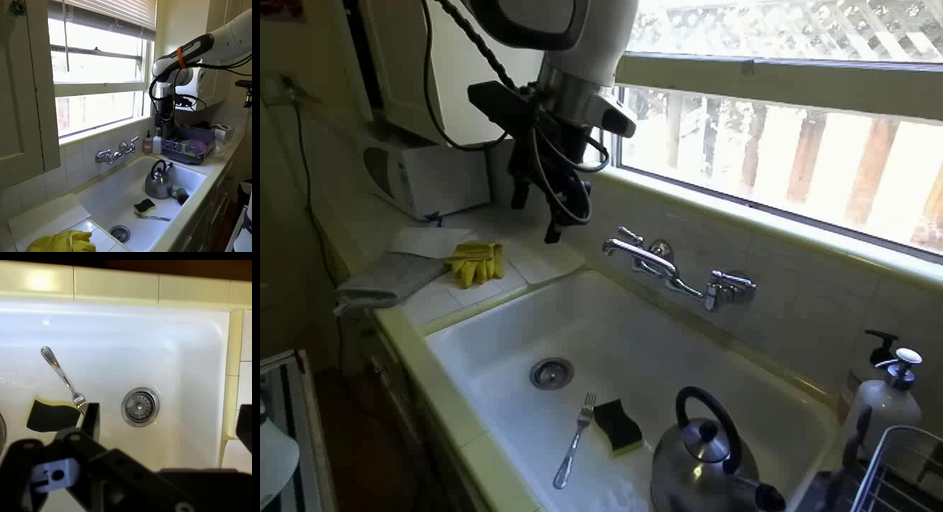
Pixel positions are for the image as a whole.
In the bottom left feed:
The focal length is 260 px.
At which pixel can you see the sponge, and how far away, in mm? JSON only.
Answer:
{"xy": [52, 416], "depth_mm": 637}

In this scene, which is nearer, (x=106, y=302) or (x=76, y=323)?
(x=106, y=302)

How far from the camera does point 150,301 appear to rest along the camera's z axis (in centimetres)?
47.5

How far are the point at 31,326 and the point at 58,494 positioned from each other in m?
0.430

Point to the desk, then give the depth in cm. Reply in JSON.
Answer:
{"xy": [114, 289], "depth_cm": 45.1}

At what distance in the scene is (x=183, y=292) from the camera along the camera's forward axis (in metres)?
0.491

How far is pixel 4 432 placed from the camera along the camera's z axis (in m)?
0.574

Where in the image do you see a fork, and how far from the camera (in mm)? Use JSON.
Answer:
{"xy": [61, 374], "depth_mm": 624}

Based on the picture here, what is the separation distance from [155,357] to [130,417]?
175 mm

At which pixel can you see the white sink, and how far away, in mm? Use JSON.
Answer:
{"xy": [201, 375], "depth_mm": 649}

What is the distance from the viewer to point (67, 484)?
0.114 metres

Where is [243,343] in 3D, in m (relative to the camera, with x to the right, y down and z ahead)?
(0.257, -0.094, 0.572)

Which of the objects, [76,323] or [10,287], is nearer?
[10,287]

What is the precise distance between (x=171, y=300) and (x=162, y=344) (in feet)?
0.686

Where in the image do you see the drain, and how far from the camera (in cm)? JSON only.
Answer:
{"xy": [140, 406], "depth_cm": 71.1}

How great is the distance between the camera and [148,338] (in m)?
0.675

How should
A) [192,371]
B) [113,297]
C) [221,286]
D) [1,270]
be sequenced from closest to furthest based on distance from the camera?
[1,270] < [113,297] < [221,286] < [192,371]

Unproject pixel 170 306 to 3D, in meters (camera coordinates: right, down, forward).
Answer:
(0.084, -0.151, 0.493)

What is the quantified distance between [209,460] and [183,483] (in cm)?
61.4

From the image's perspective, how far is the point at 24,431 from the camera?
0.621m

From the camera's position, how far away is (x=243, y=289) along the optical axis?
529 mm

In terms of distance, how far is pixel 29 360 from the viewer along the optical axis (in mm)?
599
